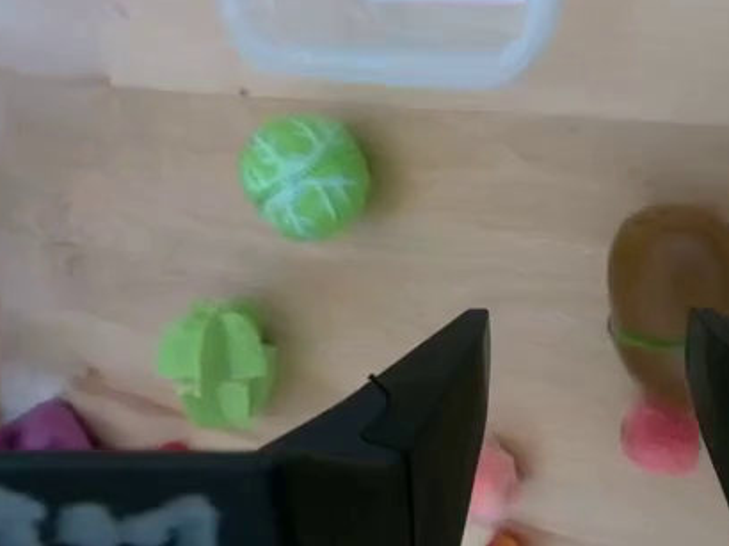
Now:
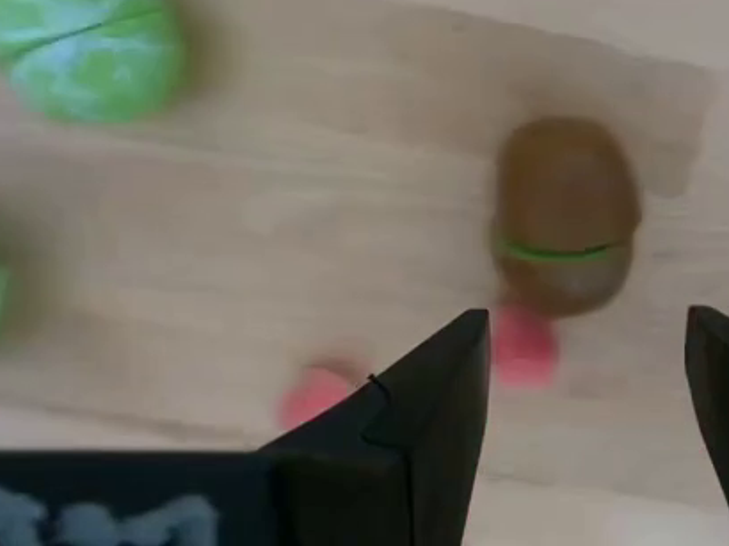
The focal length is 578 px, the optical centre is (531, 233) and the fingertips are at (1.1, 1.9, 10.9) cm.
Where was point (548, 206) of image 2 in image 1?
[653, 295]
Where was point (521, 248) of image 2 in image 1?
[634, 336]
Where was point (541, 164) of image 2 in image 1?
[645, 252]
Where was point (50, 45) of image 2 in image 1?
[281, 189]
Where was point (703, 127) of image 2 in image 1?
out of view
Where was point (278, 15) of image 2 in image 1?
[435, 141]
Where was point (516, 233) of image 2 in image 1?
[629, 322]
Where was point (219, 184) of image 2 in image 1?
[401, 279]
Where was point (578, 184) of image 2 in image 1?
[685, 269]
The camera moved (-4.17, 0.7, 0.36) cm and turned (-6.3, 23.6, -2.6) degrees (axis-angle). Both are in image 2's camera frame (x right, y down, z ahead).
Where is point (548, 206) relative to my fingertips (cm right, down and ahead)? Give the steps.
Same point in image 1: (653, 295)
Lens distortion: small
With the camera's turn undone = (653, 295) rotated by (6.3, -23.6, 2.6) degrees = (410, 230)
Shift in x = 410 - 548 = -138 px
Pixels from centre = 410 - 531 = -121 px
Depth = (focal length * move right - pixels from centre * move ahead) / shift = (578 * (-4.17) - (-121) * 0.36) / (-138) = (-2410.26 - (-43.56)) / (-138) = -2366.7 / (-138) = 17.1 cm
Right of the camera = (x - centre x) * depth / focal length = (548 - 531) * 17.1 / 578 = 0.5 cm
Down from the camera = (y - centre y) * depth / focal length = (206 - 233) * 17.1 / 578 = -0.8 cm
Offset = (right, down, depth) - fingertips = (0.5, -0.8, 17.1) - (1.1, 1.9, 10.9) = (-0.6, -2.7, 6.2) cm
Would the fingertips close on that exact spot? no
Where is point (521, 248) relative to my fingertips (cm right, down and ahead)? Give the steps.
Same point in image 1: (634, 336)
Lens distortion: small
With the camera's turn undone = (634, 336) rotated by (6.3, -23.6, 2.6) degrees = (389, 271)
Shift in x = 389 - 521 = -132 px
Pixels from centre = 389 - 531 = -142 px
Depth = (focal length * move right - pixels from centre * move ahead) / shift = (578 * (-4.17) - (-142) * 0.36) / (-132) = (-2410.26 - (-51.12)) / (-132) = -2359.14 / (-132) = 17.9 cm
Right of the camera = (x - centre x) * depth / focal length = (521 - 531) * 17.9 / 578 = -0.3 cm
Down from the camera = (y - centre y) * depth / focal length = (248 - 233) * 17.9 / 578 = 0.5 cm
Offset = (right, down, depth) - fingertips = (-0.3, 0.5, 17.9) - (1.1, 1.9, 10.9) = (-1.4, -1.4, 7.0) cm
Would the fingertips close on that exact spot? no
